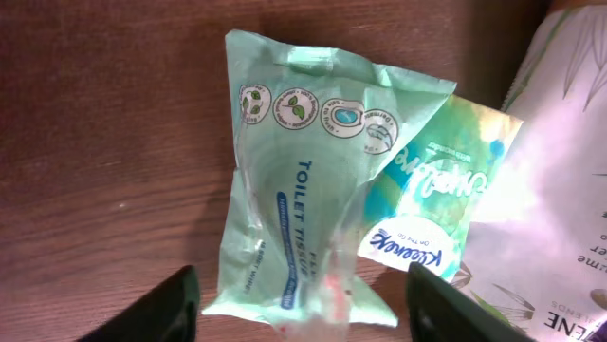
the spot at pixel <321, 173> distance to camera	9.6 cm.
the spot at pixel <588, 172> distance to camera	11.3 cm.
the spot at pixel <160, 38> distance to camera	12.9 cm.
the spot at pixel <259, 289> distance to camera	11.9 cm.
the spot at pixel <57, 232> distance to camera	14.0 cm.
